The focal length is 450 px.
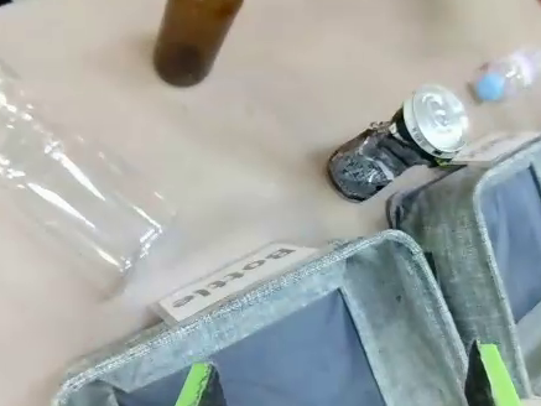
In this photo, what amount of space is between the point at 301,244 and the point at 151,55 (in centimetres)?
21.7

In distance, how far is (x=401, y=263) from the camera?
341 mm

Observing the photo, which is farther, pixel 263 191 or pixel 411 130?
pixel 263 191

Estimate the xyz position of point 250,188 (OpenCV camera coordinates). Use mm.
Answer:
(-17, -12, 384)

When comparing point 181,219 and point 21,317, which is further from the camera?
point 181,219

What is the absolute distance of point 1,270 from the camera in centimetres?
29.6

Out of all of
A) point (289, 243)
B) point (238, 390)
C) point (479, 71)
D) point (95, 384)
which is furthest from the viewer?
point (479, 71)

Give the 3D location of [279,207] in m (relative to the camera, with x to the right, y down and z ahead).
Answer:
(0.008, 0.004, 0.389)

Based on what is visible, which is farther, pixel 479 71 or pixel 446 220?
pixel 479 71

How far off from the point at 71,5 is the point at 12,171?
0.565 feet

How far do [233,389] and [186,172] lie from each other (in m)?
0.18

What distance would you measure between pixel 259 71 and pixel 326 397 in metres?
0.30

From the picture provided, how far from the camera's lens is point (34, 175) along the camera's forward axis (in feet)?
1.06

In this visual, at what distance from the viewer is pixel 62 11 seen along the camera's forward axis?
366 mm

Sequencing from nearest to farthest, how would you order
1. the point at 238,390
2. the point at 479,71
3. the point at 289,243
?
the point at 238,390
the point at 289,243
the point at 479,71

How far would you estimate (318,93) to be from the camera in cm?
43.6

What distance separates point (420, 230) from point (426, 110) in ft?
0.42

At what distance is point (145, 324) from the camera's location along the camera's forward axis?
324 mm

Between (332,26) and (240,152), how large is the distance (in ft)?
0.64

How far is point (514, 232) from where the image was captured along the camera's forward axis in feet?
1.57

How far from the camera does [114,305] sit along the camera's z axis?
1.049ft

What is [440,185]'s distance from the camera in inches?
15.46

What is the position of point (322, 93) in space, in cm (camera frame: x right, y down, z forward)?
(5.2, -11.0, 43.8)
